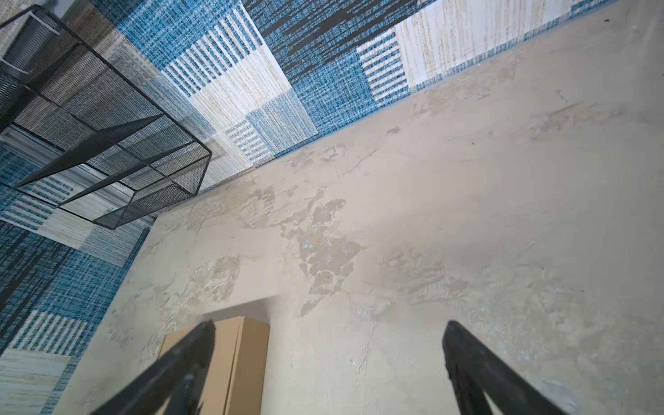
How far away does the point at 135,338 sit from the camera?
450 millimetres

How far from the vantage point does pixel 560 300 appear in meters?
0.20

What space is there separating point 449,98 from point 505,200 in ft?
0.68

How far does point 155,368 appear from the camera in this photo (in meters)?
0.07

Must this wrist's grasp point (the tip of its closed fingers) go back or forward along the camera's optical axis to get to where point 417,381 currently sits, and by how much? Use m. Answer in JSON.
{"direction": "forward", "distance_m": 0.121}

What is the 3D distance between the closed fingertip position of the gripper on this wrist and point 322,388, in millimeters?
206

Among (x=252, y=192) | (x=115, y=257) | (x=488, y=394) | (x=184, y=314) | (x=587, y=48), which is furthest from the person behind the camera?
(x=115, y=257)

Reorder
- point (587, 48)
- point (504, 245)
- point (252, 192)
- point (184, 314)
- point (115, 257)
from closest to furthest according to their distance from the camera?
1. point (504, 245)
2. point (587, 48)
3. point (184, 314)
4. point (252, 192)
5. point (115, 257)

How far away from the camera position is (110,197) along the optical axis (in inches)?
27.22

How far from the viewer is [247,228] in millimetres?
467

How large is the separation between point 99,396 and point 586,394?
666 millimetres

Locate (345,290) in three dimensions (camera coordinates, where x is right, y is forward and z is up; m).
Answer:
(0.021, 0.298, -0.102)

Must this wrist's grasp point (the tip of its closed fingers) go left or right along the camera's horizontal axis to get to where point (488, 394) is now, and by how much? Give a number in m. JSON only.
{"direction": "right", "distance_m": 0.048}

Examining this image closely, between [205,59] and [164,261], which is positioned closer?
[205,59]

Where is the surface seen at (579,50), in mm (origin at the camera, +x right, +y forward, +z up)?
(347, 323, 200)

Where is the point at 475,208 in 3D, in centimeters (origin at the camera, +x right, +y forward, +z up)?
(17.2, 27.5, -0.5)

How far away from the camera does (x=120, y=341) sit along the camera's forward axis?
0.47 metres

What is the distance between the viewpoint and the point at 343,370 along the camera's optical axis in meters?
0.25

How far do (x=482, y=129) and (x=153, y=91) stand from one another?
0.62 metres

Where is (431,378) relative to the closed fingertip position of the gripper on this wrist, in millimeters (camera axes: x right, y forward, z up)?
(94, 117, -98)

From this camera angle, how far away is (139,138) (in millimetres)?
561

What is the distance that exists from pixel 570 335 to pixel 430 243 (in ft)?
0.42

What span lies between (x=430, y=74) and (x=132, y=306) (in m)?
0.78

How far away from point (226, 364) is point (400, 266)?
0.23 meters

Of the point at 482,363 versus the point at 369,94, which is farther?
the point at 369,94

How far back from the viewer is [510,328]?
0.671 ft

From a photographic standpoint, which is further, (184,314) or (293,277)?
(184,314)
